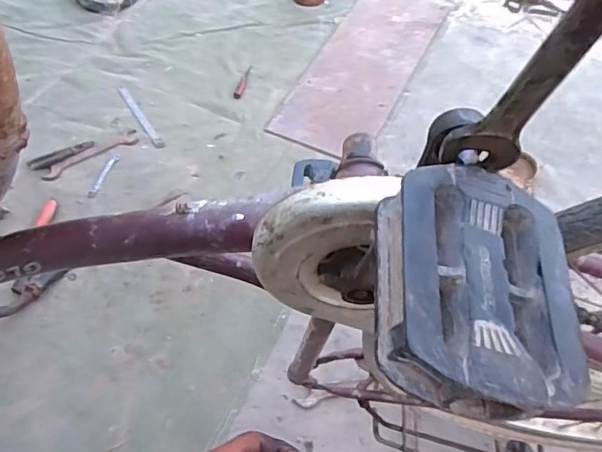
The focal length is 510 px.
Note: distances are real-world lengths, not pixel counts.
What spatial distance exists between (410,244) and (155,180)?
42.51 inches

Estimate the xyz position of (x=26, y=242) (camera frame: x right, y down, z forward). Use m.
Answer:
(-0.279, 0.017, 0.485)

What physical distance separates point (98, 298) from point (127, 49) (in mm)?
781

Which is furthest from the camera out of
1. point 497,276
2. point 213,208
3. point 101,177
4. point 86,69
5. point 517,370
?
point 86,69

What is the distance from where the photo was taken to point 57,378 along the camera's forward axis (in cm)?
91.8

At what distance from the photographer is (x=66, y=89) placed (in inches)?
50.85

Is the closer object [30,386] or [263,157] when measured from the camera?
[30,386]

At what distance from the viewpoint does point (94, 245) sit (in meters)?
0.464

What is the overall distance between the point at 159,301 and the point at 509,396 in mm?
926

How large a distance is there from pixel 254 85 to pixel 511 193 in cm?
125.8

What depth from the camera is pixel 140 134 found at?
1.256 meters

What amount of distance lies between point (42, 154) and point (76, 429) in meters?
0.684

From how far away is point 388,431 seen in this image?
2.684ft

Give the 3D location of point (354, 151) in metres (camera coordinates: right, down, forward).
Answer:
(0.041, -0.062, 0.453)

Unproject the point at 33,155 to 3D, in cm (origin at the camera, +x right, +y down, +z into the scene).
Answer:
(-66.0, -17.4, 119.0)

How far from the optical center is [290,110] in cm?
134.7

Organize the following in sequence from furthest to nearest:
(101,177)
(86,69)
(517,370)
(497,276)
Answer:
(86,69) > (101,177) > (497,276) > (517,370)

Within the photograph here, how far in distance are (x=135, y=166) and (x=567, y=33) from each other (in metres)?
1.142

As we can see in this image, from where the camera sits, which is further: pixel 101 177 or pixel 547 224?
pixel 101 177

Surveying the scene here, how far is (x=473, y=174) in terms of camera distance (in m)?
0.221

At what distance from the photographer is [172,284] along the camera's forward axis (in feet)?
3.407

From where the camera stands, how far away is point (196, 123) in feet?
4.313

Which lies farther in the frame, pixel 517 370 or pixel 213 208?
pixel 213 208
